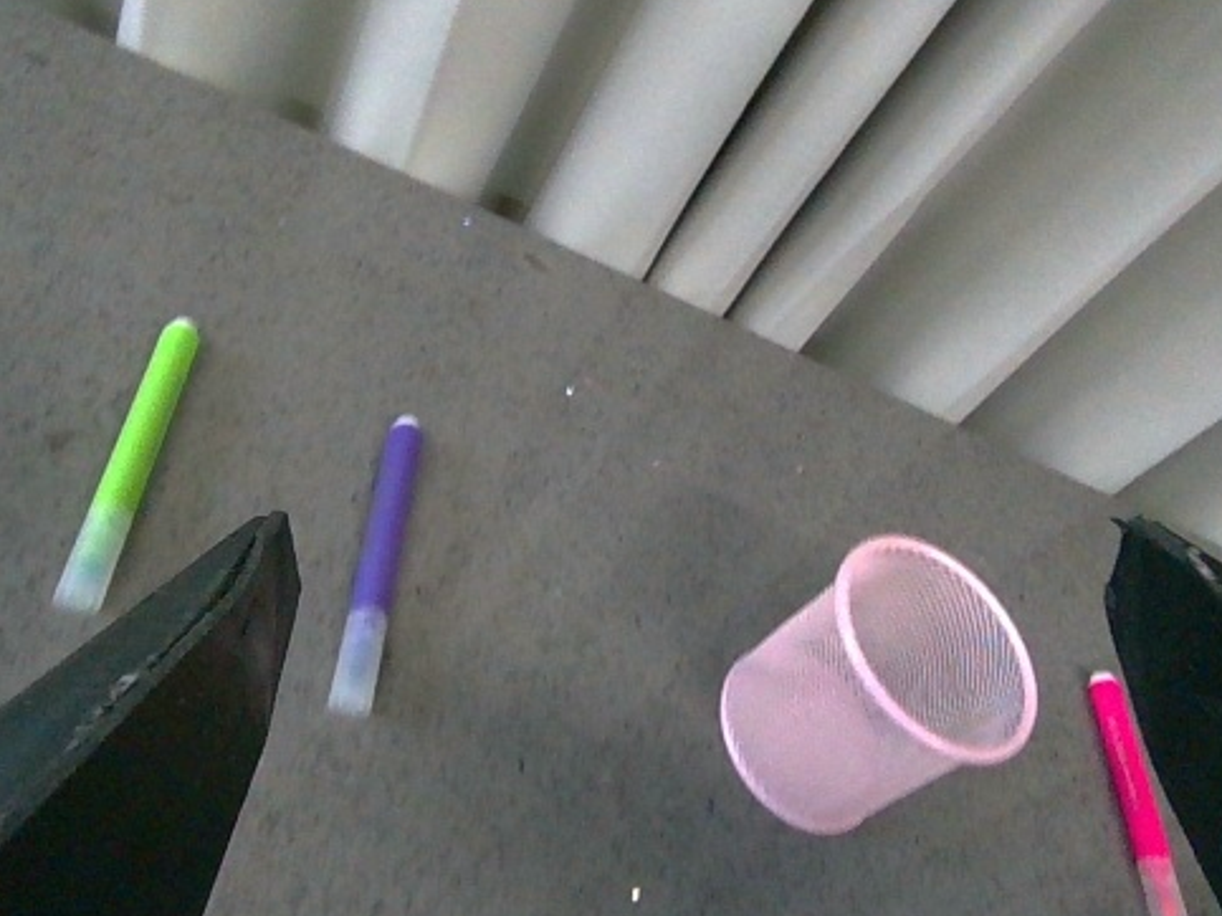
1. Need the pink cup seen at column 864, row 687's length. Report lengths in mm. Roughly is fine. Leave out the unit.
125
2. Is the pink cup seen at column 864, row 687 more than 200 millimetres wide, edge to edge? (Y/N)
N
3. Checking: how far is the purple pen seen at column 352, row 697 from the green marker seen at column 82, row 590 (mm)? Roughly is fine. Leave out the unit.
100
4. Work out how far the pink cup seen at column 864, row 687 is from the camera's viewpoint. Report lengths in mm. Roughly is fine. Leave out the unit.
354
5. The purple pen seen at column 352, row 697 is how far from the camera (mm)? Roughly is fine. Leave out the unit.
364
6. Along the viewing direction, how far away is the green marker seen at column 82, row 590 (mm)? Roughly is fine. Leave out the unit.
343
